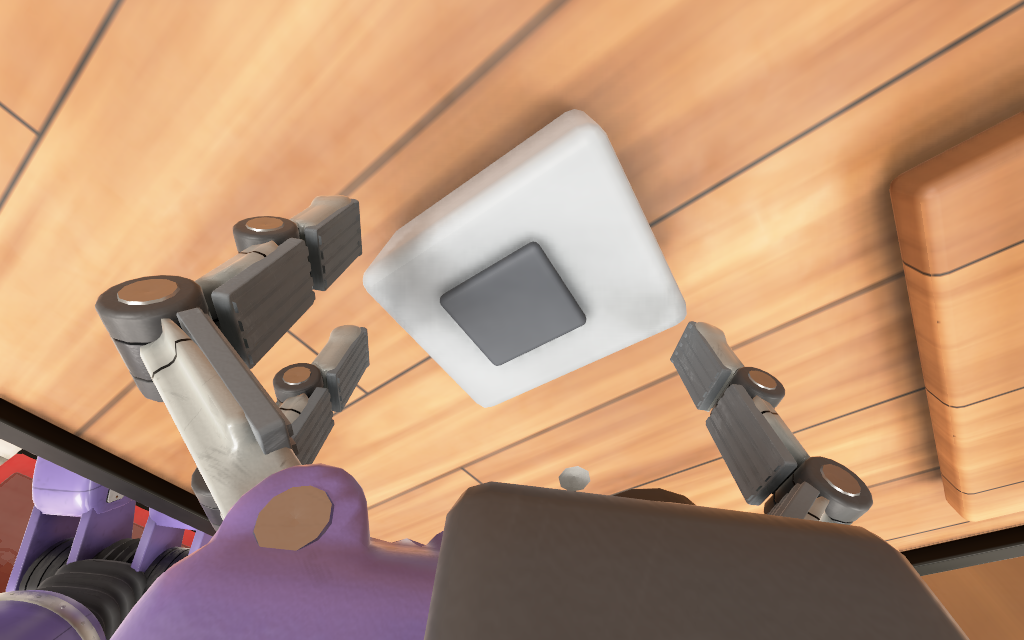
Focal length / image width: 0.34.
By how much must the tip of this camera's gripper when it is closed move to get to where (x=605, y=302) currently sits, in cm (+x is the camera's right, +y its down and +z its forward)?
(3.5, -0.6, 1.3)

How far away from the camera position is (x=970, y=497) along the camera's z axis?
0.28 m

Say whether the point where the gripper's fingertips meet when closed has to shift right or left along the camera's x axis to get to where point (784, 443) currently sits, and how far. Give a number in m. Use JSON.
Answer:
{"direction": "right", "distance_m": 0.071}

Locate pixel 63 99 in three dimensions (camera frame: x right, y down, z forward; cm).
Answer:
(-21.6, -10.6, 18.3)

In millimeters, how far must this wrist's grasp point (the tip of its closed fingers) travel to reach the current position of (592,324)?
37

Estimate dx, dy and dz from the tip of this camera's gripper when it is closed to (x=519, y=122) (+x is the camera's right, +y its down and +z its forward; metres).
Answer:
(-0.002, -0.093, 0.028)

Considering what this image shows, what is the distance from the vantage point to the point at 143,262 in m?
0.23

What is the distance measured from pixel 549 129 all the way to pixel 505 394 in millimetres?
128

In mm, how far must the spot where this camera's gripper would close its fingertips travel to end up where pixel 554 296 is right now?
15

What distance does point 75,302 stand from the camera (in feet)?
0.82

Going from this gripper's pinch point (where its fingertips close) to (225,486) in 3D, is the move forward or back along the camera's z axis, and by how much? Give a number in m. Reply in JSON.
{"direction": "back", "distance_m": 0.104}

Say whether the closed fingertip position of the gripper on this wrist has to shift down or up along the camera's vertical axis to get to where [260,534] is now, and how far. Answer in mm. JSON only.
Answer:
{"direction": "down", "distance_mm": 24}

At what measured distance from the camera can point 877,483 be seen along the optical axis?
1.085ft

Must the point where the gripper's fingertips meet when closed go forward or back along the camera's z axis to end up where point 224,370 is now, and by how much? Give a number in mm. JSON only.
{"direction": "back", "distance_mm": 95}

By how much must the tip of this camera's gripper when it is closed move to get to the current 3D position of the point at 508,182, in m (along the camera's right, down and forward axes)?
(-0.007, -0.050, -0.012)

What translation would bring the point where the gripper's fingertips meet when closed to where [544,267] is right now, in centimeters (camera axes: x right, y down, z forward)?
(0.7, -1.9, -0.3)

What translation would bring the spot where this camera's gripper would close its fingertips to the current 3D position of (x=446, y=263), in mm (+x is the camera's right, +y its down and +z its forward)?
(-33, -22, 5)

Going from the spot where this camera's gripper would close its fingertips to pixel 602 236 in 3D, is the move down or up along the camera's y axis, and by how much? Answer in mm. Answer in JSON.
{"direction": "up", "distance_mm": 31}

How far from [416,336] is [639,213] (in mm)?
113

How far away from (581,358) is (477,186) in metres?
0.09
